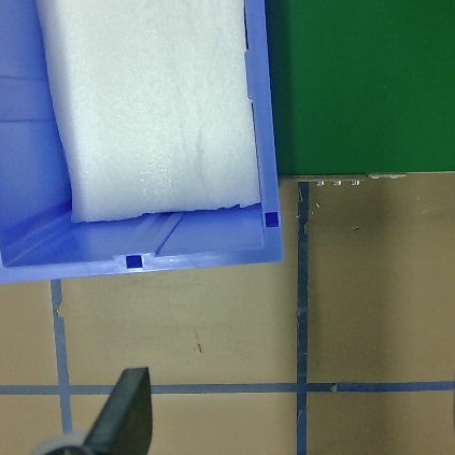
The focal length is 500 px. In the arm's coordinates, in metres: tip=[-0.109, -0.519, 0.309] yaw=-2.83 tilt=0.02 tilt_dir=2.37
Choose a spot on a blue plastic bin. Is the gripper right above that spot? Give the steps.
Blue plastic bin: at (16, 164)
Where the gripper would land: (277, 250)
Error right in the picture ~ -0.185 m
Error up in the picture ~ 0.059 m
Picture right, in the arm's axes = (cos(yaw), sin(yaw)) = (cos(-2.83), sin(-2.83)) = (-0.952, -0.307)
Picture up, in the arm's axes = (-sin(yaw), cos(yaw)) = (0.307, -0.952)
Move = error right * picture right + error up * picture up = -0.185 * (-0.952, -0.307) + 0.059 * (0.307, -0.952) = (0.194, 0.001) m
Target = tip + move = (-0.109, -0.519) + (0.194, 0.001) = (0.085, -0.518) m
Distance to move = sqrt(0.194**2 + 0.001**2) = 0.194 m
Lined up (within 0.02 m)? 0.194 >= 0.02, so no
